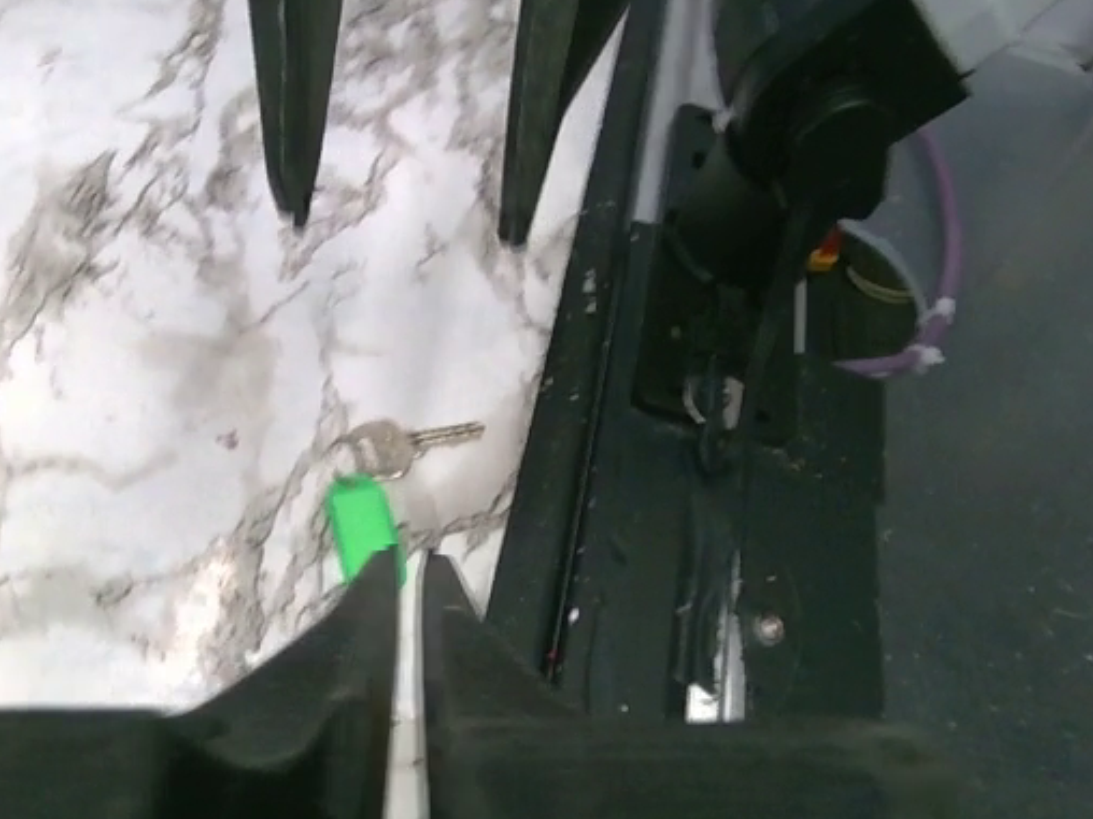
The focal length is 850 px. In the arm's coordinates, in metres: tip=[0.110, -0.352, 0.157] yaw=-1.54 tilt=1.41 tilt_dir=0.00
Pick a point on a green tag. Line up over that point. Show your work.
Green tag: pixel (358, 501)
Spot straight below the gripper: (345, 748)
Gap right in the picture ~ 0.000 m
Gap up in the picture ~ 0.086 m
Picture right, in the arm's axes = (cos(yaw), sin(yaw)) = (cos(-1.54), sin(-1.54)) = (0.031, -1.000)
Picture up, in the arm's axes = (-sin(yaw), cos(yaw)) = (1.000, 0.031)
Move = gap right * picture right + gap up * picture up = 0.000 * (0.031, -1.000) + 0.086 * (1.000, 0.031) = (0.086, 0.003) m
New position = tip + move = (0.110, -0.352) + (0.086, 0.003) = (0.196, -0.349) m
Distance to move = sqrt(0.086**2 + 0.003**2) = 0.086 m
Lined up to begin with (within 0.02 m)? 0.086 >= 0.02, so no
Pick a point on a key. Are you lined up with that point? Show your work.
Key: pixel (386, 450)
Spot straight below the gripper: (345, 748)
Gap right in the picture ~ 0.009 m
Gap up in the picture ~ 0.111 m
Picture right, in the arm's axes = (cos(yaw), sin(yaw)) = (cos(-1.54), sin(-1.54)) = (0.031, -1.000)
Picture up, in the arm's axes = (-sin(yaw), cos(yaw)) = (1.000, 0.031)
Move = gap right * picture right + gap up * picture up = 0.009 * (0.031, -1.000) + 0.111 * (1.000, 0.031) = (0.111, -0.006) m
New position = tip + move = (0.110, -0.352) + (0.111, -0.006) = (0.221, -0.358) m
Distance to move = sqrt(0.111**2 + (-0.006)**2) = 0.111 m
Lined up (within 0.02 m)? 0.111 >= 0.02, so no
